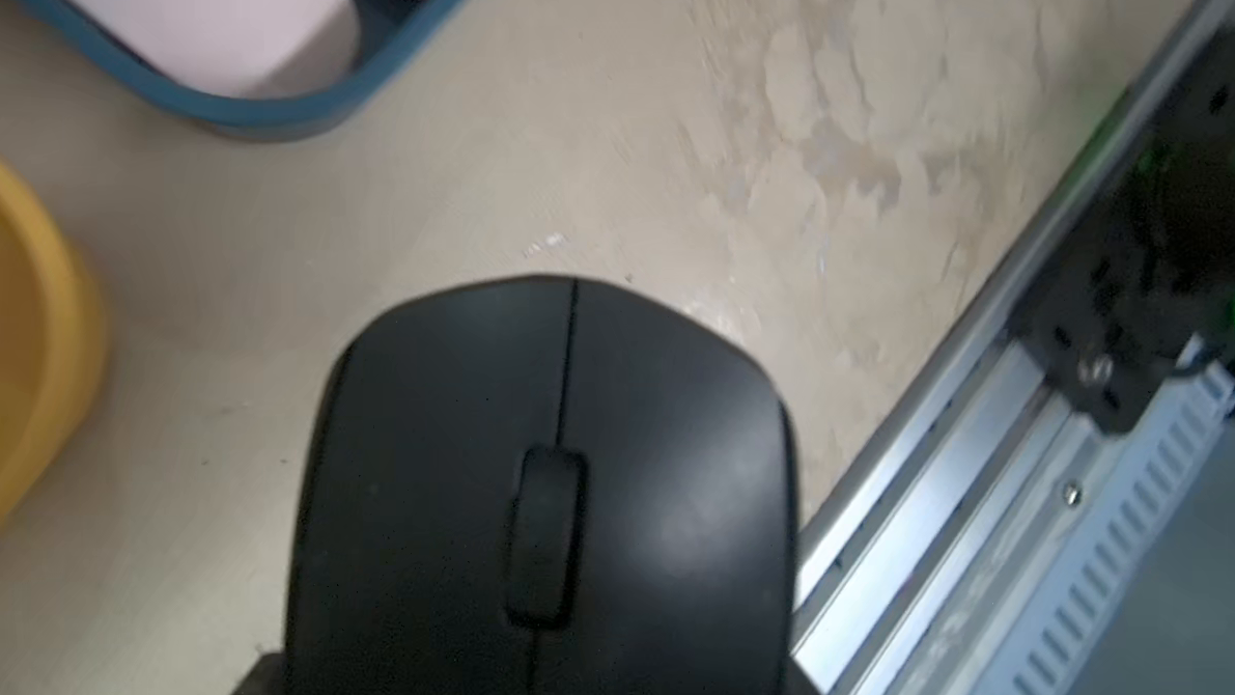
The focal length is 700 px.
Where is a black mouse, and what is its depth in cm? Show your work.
Location: (544, 552)
Edges: (289, 595), (788, 623)
Apparent size = √((788 - 289)² + (623 - 595)²) = 500 px
Real size ≈ 5.6 cm
Depth = focal length · real size / apparent size = 700 · 5.6 / 500 = 7.8 cm
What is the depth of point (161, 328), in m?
0.210
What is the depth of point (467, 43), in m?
0.240
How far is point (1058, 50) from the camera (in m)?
0.311
